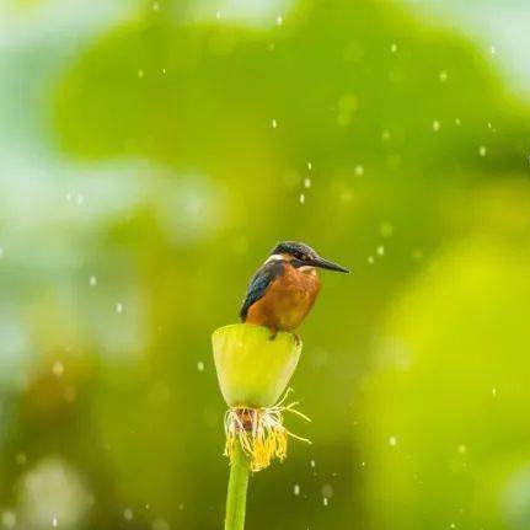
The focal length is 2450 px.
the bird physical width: 0.07m
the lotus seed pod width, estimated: 0.09m
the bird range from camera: 2.57m
